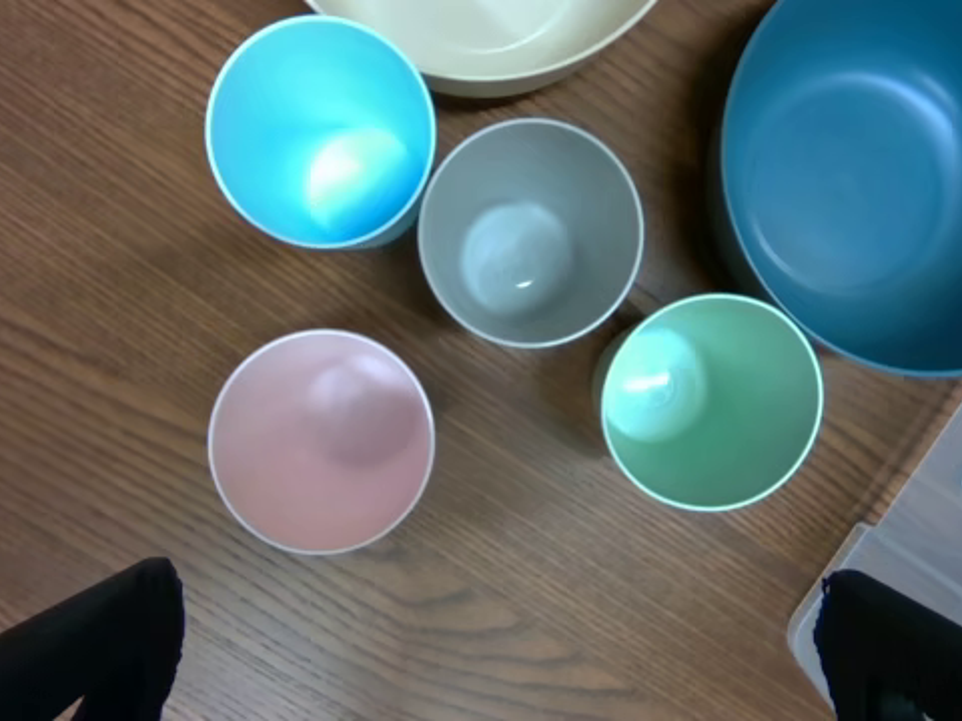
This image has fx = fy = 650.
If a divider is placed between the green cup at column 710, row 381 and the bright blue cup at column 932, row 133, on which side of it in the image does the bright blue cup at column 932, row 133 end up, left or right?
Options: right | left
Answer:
right
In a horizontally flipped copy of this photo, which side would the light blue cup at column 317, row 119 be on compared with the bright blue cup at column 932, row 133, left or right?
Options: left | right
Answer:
right
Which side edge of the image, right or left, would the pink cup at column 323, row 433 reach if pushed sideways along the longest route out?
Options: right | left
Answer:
right
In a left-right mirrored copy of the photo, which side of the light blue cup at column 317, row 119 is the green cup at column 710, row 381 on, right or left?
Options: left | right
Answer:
left
